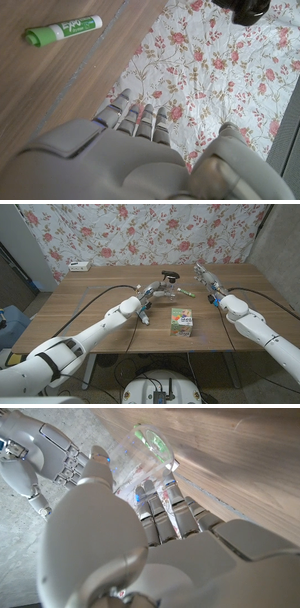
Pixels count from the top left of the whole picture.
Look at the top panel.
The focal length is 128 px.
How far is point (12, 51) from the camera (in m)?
0.14
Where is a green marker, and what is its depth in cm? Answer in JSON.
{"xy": [60, 30], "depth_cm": 16.9}
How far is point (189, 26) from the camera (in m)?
0.63
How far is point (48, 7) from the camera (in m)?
0.15
